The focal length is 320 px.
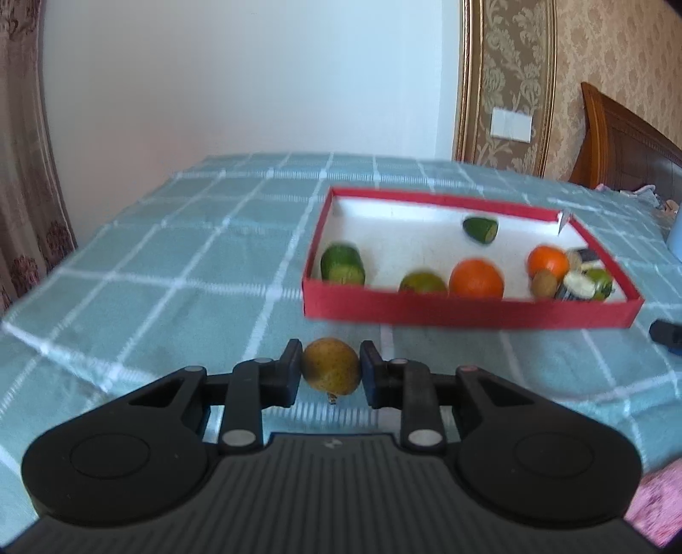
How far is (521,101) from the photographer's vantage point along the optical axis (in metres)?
0.745

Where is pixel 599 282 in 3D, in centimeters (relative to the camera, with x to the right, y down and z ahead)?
(24.8, 1.1, 21.7)

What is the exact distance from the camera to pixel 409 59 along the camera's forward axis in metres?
0.722

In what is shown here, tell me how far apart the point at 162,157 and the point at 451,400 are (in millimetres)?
899

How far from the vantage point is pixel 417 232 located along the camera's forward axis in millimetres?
327

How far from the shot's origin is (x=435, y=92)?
0.784 metres

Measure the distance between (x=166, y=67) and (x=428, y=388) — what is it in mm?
902

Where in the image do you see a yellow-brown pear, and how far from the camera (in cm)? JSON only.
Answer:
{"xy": [331, 365], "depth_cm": 13.3}

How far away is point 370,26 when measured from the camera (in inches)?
25.92

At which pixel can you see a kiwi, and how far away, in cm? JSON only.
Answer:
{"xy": [544, 284], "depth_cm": 22.6}

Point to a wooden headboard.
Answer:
(627, 141)

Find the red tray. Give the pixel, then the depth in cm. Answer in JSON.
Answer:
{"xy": [465, 309], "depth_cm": 19.8}

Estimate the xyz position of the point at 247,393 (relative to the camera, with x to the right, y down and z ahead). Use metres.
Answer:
(-0.023, 0.034, 0.081)

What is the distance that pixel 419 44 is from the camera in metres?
0.699

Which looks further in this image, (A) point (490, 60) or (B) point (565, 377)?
(A) point (490, 60)

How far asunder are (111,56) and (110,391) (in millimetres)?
892

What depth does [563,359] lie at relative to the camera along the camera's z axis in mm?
181

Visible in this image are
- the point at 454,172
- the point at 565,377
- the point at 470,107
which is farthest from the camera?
the point at 470,107

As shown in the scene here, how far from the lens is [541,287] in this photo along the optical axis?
228 mm

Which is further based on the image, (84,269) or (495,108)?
(495,108)

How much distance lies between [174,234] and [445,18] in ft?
2.956
